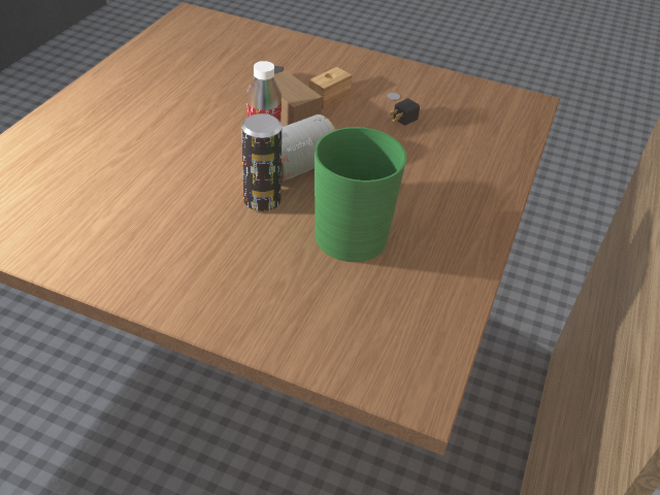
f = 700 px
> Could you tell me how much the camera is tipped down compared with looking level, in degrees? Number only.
44
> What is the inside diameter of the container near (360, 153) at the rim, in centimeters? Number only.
10.9
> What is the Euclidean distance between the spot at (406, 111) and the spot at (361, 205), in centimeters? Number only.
35.5
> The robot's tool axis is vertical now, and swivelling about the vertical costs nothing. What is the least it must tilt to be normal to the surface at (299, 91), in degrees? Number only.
0
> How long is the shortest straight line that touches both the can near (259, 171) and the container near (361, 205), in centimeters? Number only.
6.0
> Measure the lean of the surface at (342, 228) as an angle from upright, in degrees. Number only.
3
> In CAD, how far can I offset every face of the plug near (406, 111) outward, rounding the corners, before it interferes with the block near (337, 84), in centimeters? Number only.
9.6
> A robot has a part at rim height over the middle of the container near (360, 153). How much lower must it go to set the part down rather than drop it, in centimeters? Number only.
13.6
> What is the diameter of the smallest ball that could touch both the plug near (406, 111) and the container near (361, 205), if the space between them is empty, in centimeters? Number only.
23.2
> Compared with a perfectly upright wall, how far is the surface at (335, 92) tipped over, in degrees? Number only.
0
